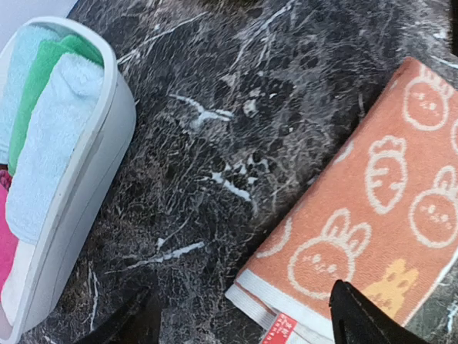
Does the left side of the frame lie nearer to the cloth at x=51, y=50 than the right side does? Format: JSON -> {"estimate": "yes"}
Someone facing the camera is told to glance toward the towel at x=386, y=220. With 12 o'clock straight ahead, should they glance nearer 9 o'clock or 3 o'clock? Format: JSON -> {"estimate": "9 o'clock"}
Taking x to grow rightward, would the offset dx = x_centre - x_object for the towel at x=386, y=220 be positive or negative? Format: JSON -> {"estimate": "negative"}
